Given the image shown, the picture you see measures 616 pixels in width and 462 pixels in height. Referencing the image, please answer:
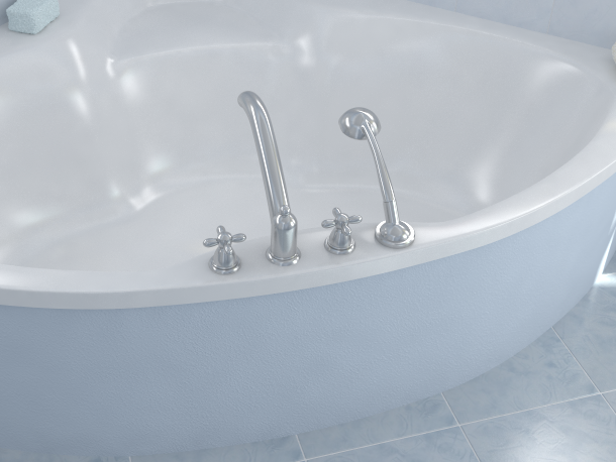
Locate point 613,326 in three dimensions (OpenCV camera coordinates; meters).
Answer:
(0.71, 0.22, 2.14)

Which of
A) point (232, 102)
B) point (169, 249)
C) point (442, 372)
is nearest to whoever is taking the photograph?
point (442, 372)

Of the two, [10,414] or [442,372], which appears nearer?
[10,414]

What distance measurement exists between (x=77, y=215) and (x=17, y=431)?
69 centimetres

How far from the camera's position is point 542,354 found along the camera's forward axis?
6.74ft

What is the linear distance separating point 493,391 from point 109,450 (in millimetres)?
813

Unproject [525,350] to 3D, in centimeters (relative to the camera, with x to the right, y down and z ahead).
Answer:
(49, 27, 206)

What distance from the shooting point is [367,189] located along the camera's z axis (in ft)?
8.09

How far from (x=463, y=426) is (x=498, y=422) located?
8cm

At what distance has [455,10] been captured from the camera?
94.8 inches

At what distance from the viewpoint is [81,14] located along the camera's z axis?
232 centimetres

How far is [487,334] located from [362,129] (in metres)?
0.54

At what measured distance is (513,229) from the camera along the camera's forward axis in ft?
5.65

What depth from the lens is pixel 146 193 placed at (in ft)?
7.84

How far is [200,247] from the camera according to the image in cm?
225

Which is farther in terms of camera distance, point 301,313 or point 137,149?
point 137,149

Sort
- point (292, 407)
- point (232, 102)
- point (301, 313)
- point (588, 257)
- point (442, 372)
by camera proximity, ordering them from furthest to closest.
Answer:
point (232, 102), point (588, 257), point (442, 372), point (292, 407), point (301, 313)

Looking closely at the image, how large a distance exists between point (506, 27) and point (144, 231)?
1.09m

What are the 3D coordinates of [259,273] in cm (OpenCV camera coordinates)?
(-8, 7, 155)

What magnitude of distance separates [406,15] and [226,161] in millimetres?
634

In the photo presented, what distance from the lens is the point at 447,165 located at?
95.8 inches

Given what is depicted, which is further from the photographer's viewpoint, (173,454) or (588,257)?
(588,257)

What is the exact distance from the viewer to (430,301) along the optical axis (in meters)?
1.75
